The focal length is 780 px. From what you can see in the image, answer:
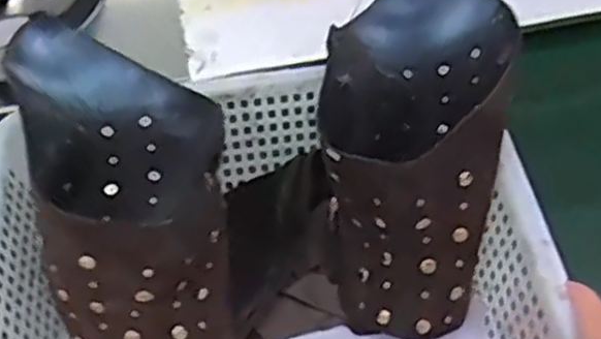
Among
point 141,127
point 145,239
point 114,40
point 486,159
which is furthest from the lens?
point 114,40

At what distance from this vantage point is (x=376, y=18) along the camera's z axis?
2.120ft

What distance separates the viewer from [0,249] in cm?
55.6

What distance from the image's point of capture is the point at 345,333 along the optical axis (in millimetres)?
605

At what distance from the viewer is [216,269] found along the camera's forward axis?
56.9 cm

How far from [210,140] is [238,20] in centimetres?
23.1

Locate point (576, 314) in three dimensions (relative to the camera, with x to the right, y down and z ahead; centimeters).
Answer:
(16.7, 8.8, 48.2)

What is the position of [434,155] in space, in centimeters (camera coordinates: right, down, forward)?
(8.6, -0.9, 50.9)

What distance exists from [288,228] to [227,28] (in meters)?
0.245

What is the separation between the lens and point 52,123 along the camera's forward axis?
534mm

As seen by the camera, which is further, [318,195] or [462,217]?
[318,195]

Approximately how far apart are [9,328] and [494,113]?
0.365 metres

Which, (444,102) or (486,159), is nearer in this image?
(486,159)

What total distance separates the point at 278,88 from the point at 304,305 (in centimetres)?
17.5

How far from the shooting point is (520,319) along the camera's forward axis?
53.9cm

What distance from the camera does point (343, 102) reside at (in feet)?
1.875

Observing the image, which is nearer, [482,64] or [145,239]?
[145,239]

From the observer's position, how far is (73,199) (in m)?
0.571

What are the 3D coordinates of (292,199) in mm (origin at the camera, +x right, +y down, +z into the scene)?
(-6, 25, 640)

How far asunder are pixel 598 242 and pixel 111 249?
409 mm

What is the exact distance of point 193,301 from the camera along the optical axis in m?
0.559

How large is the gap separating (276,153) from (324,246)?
9.4 cm

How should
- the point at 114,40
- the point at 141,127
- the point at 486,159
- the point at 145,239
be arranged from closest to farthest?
the point at 145,239
the point at 486,159
the point at 141,127
the point at 114,40
